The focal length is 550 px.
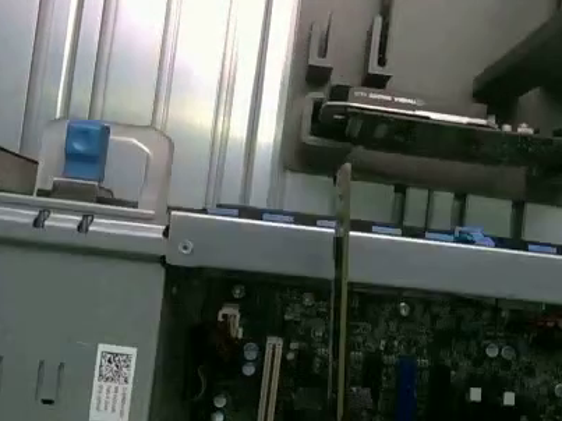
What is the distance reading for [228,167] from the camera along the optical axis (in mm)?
350

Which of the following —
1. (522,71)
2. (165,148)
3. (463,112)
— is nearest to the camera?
(165,148)

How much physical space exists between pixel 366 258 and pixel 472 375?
192 millimetres

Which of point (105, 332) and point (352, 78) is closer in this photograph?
point (105, 332)

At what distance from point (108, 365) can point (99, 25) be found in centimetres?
24.5

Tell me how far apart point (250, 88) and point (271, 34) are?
38 millimetres

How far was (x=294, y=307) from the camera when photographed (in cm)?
33.1

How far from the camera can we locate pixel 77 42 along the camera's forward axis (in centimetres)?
35.5

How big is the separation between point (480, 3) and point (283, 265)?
0.264 metres

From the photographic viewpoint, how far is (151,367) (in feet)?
0.626

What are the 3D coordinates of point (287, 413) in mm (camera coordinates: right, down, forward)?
(4, 122, 323)

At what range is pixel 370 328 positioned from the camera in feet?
1.086

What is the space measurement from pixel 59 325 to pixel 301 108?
0.213 meters

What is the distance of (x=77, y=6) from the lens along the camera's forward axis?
1.173 ft

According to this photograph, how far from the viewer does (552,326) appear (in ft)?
1.084

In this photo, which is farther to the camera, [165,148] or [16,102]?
[16,102]

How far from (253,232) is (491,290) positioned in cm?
8.3

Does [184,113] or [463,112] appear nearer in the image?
[463,112]

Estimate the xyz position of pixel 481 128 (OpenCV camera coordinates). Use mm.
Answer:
(101, -41, 274)

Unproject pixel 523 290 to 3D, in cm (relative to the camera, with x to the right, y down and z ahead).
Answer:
(8.3, 2.7, 18.3)

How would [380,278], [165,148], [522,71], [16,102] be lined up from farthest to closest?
[16,102], [522,71], [165,148], [380,278]

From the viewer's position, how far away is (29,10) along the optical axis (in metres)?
0.356

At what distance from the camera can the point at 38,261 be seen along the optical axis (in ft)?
0.618
